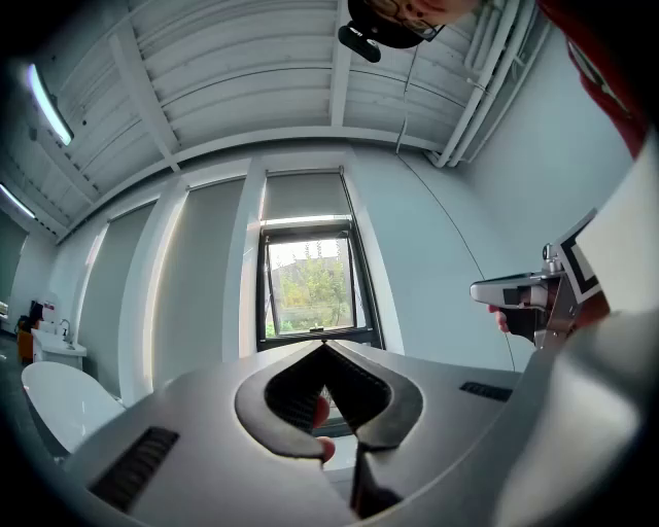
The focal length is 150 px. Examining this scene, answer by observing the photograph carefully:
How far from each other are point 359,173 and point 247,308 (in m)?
1.240

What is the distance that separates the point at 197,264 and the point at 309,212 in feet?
3.090

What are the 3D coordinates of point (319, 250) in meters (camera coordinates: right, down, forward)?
(-0.064, -0.108, 1.288)

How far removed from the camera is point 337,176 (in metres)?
1.411

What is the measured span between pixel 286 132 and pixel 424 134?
4.652 feet

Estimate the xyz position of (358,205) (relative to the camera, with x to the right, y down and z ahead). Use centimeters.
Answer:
(23.7, -44.1, 112.3)

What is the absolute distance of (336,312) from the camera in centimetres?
126.6

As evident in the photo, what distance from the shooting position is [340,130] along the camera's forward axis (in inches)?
45.59

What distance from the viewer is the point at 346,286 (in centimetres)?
129.7

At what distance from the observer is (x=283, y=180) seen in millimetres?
1343

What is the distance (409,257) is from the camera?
2.726 feet

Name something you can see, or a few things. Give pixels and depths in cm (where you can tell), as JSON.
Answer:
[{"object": "window", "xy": [310, 283]}, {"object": "grey panel", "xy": [304, 197], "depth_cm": 126.4}]

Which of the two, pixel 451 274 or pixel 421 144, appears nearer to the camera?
pixel 451 274

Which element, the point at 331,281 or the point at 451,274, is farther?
the point at 331,281

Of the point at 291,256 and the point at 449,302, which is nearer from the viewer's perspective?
the point at 449,302

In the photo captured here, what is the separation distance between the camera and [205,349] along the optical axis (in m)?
0.743

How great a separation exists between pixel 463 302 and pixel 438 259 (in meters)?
0.302

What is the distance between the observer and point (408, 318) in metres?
0.688
